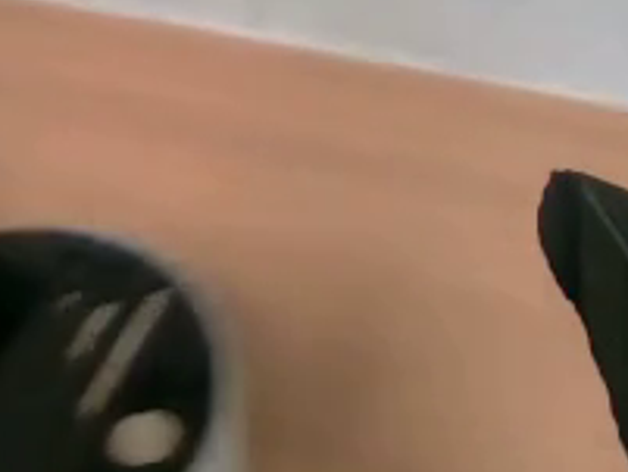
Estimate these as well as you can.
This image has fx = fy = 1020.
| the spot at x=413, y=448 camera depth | 57 centimeters |
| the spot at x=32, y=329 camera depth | 36 centimeters |
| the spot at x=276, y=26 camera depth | 82 centimeters |
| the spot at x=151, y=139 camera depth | 75 centimeters |
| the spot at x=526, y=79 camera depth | 79 centimeters |
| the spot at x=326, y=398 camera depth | 59 centimeters |
